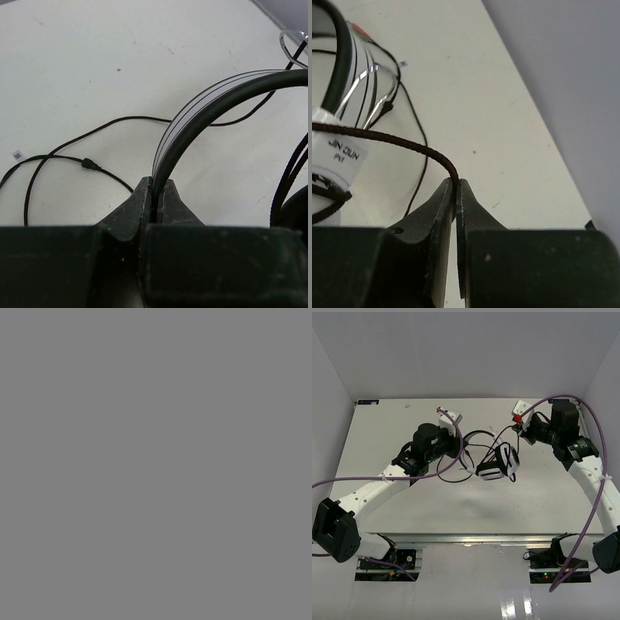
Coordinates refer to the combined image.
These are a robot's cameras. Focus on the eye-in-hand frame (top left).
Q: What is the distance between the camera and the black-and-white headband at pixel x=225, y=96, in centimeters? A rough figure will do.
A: 11
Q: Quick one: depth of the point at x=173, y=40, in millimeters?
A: 499
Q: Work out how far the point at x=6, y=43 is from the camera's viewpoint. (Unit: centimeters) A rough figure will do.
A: 43
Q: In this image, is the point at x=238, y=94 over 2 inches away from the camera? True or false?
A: true
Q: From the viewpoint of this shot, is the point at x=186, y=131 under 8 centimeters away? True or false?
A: false
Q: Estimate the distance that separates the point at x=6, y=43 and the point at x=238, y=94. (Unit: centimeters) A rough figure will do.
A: 46
